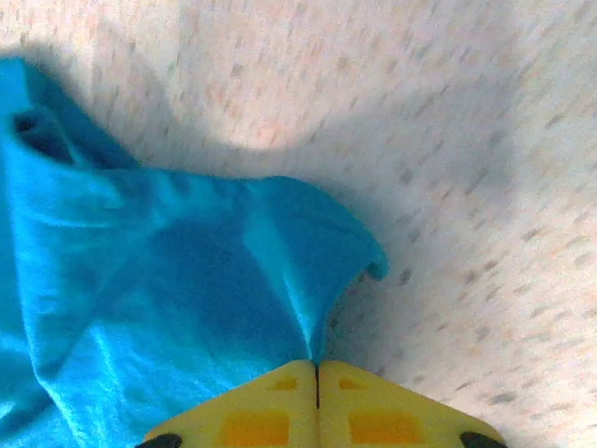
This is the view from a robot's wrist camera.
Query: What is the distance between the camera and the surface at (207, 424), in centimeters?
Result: 6.7
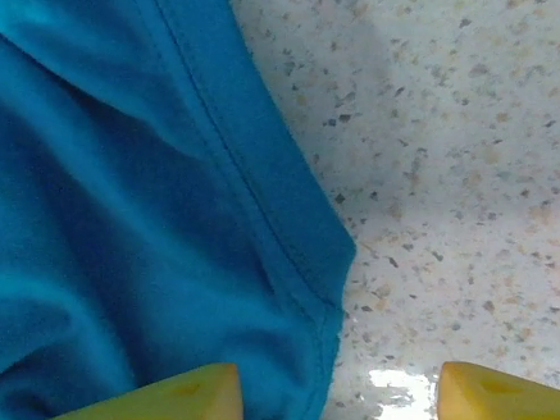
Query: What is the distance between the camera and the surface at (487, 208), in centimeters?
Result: 12.7
